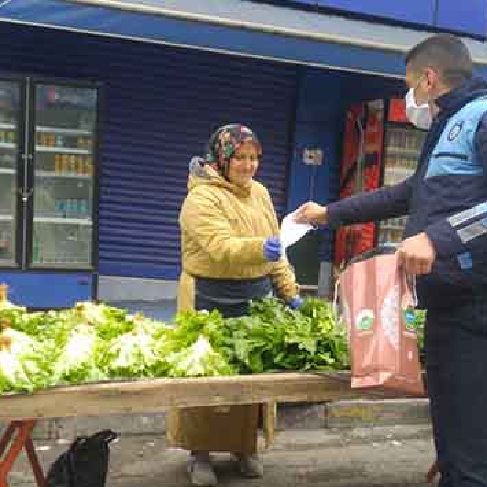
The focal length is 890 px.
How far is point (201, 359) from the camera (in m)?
3.662
